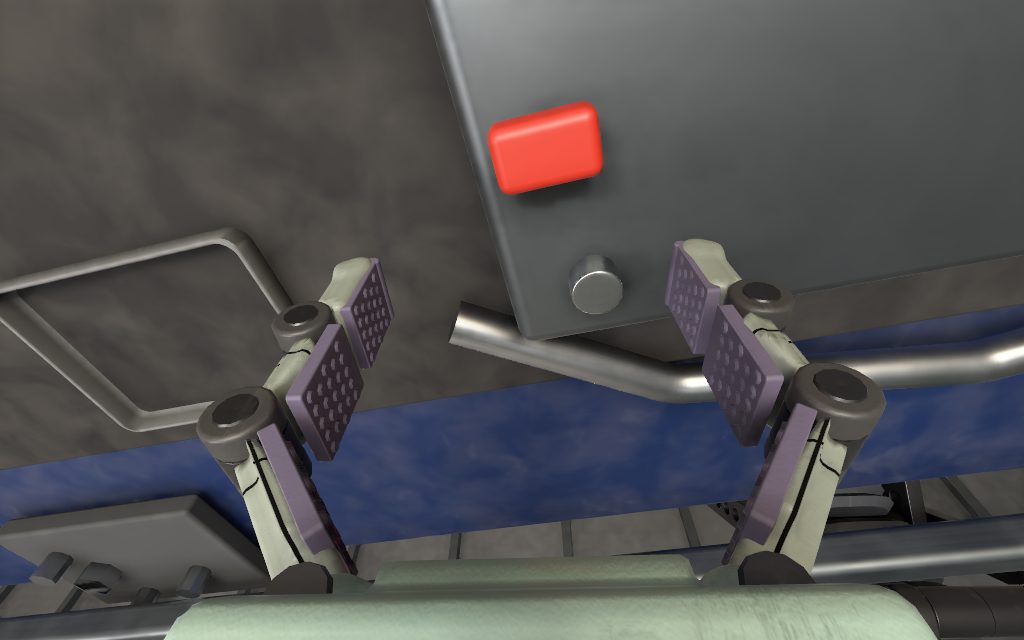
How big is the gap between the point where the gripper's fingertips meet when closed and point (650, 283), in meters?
0.09

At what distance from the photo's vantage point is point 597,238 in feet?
0.62

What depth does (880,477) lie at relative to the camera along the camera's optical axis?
37.1 centimetres

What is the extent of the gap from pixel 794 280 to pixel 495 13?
16.3 centimetres

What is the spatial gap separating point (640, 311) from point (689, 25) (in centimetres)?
11.2

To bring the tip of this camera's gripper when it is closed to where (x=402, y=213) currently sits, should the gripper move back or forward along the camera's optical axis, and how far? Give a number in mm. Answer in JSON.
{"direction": "forward", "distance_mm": 91}

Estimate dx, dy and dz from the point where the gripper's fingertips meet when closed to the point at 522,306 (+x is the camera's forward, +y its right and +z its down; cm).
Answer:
(7.1, 0.0, 0.2)

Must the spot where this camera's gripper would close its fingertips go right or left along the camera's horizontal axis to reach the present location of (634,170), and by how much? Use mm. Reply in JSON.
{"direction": "right", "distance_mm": 42}

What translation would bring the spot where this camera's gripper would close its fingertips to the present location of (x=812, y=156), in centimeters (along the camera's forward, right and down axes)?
(2.9, 10.7, -5.2)

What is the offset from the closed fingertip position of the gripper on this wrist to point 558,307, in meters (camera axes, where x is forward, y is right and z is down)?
(0.071, 0.017, 0.003)

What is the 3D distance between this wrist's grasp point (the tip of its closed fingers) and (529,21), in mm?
86

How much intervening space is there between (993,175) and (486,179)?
19.3cm

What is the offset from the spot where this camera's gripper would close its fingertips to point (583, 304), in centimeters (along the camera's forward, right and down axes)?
(5.3, 2.6, 0.2)

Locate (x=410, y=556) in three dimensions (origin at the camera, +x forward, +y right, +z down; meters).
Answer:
(1.892, -0.425, 0.989)

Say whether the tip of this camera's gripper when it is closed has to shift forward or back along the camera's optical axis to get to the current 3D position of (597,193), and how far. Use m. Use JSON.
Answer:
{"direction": "forward", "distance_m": 0.038}

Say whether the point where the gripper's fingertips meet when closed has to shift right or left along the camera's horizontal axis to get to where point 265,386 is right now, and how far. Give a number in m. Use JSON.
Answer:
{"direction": "left", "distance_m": 0.062}

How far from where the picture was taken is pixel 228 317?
27.1cm

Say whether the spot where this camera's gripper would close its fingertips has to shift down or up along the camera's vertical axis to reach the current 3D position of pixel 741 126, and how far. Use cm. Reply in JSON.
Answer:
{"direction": "up", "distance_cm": 6.1}

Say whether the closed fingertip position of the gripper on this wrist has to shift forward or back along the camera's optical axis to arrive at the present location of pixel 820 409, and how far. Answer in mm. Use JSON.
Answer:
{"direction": "back", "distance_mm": 58}

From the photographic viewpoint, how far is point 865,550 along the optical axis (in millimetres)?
319
